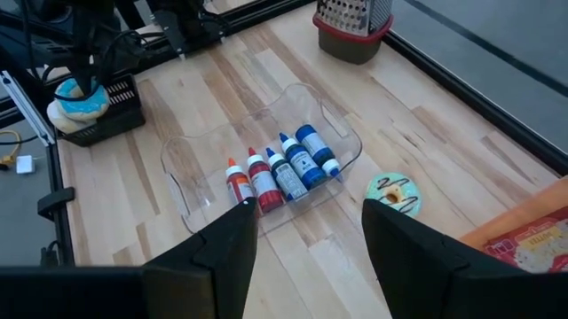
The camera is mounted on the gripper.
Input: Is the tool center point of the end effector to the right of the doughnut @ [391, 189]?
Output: No
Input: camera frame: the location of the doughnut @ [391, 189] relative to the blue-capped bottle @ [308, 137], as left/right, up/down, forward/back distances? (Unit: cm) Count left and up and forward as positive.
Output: (-12.3, -8.3, -5.4)
